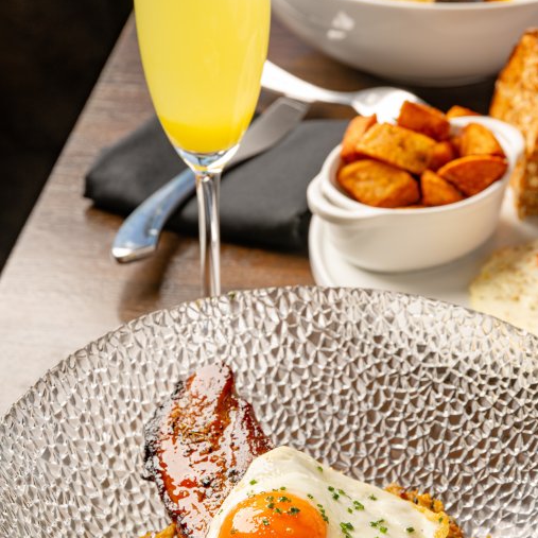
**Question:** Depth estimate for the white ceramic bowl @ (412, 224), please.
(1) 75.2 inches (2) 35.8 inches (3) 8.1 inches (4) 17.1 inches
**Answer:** 2

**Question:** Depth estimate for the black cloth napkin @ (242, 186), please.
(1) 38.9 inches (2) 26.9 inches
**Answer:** 1

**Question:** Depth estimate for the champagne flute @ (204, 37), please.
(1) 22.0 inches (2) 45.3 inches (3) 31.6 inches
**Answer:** 3

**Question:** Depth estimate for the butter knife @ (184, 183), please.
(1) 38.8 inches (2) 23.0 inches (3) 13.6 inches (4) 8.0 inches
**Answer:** 1

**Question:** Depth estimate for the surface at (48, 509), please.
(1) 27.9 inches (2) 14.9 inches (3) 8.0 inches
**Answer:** 1

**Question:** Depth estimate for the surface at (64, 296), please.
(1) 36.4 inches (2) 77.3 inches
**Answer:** 1

